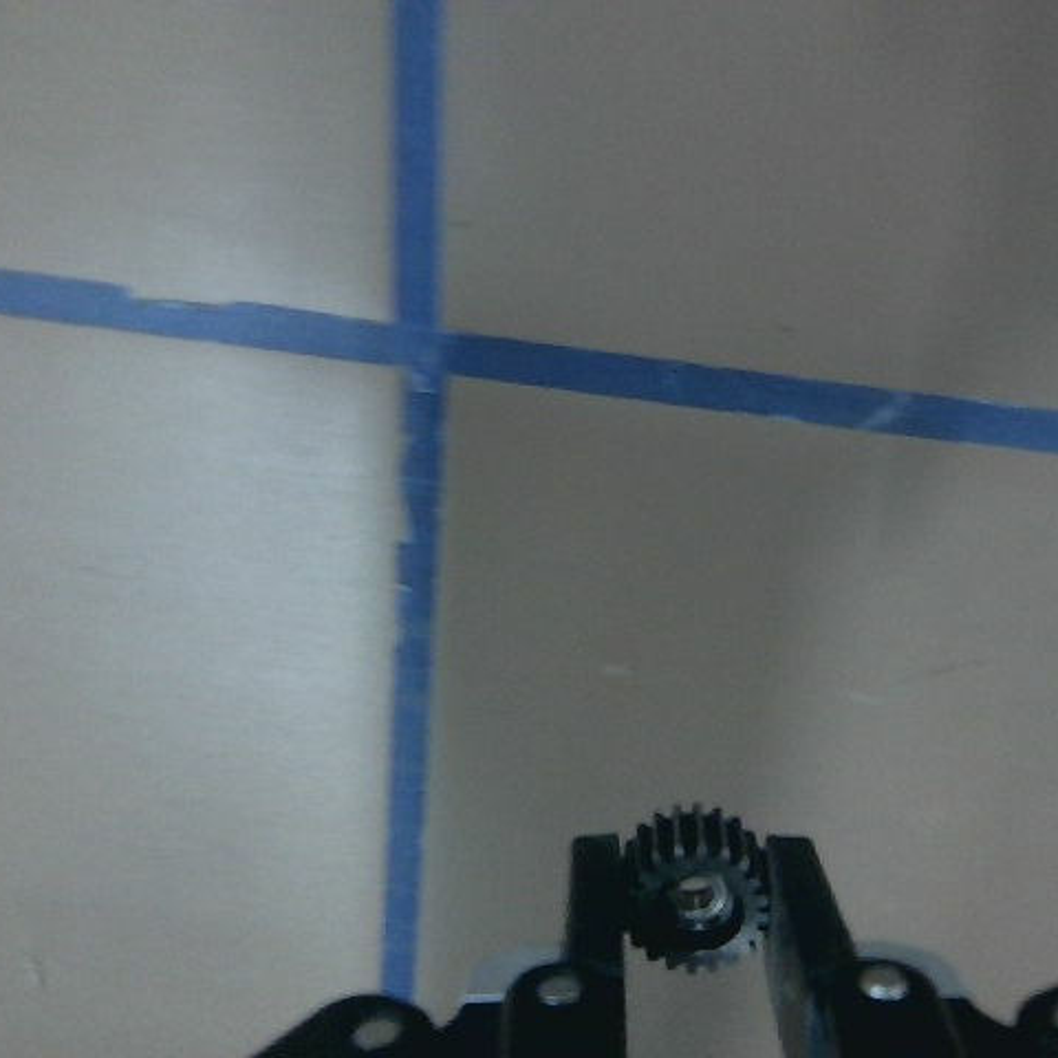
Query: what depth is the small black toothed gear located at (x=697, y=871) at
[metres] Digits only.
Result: 0.143
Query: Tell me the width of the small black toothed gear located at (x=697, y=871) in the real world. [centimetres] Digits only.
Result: 1.9
